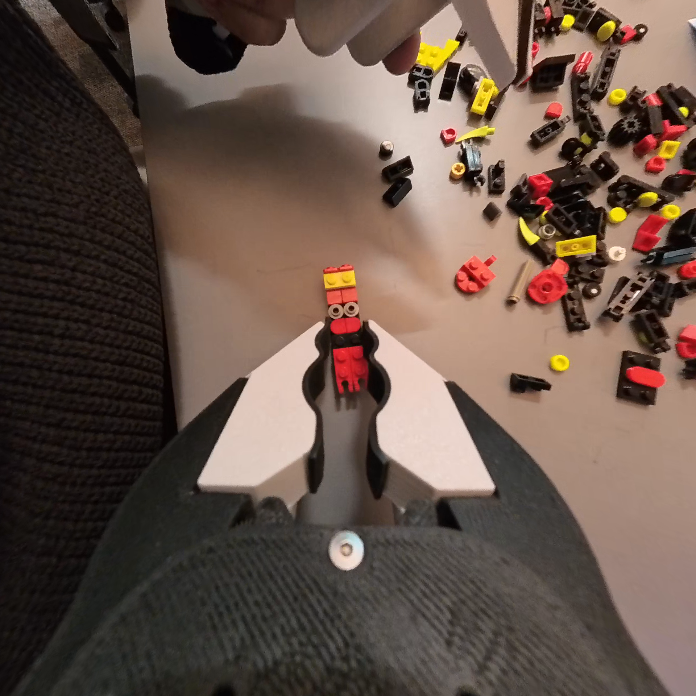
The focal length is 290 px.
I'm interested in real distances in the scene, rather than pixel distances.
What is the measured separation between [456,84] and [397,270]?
125 mm

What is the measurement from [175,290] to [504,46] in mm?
173

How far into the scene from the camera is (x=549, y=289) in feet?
0.500

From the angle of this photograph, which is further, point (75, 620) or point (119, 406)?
point (119, 406)

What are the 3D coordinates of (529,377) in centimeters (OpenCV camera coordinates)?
(9.1, 1.5, 14.7)

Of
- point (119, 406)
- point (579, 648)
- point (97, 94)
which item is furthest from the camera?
point (97, 94)

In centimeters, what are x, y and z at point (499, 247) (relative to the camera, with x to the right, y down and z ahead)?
(8.4, -5.6, 16.2)

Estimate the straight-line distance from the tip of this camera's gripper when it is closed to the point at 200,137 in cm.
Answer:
14.8

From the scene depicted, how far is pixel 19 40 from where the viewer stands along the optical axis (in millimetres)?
102

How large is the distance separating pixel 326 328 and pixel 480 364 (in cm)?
8.5

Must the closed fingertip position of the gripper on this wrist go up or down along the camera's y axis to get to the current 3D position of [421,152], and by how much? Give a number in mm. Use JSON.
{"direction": "up", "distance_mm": 100}

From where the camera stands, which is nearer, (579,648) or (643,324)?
(579,648)

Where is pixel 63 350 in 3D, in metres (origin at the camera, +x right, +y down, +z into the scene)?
(-0.103, 0.001, 0.106)

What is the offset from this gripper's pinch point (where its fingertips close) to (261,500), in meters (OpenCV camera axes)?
(-0.019, 0.047, -0.090)

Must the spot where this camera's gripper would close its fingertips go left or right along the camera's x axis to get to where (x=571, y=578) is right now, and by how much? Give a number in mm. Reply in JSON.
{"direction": "right", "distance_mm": 38}

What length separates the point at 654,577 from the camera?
134 mm

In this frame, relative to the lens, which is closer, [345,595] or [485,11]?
[345,595]

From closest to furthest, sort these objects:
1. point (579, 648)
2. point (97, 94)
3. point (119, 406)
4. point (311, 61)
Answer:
point (579, 648), point (119, 406), point (311, 61), point (97, 94)

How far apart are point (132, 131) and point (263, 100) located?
4.161 feet

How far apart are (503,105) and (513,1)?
11.2cm

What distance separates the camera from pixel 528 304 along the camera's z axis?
0.156 metres

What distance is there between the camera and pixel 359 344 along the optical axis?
0.149m

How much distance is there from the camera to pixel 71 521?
10.9 centimetres

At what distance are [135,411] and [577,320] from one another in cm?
21.8

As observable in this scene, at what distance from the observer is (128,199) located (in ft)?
0.435

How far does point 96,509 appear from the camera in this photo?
11.5cm

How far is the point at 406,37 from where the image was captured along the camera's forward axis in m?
0.117
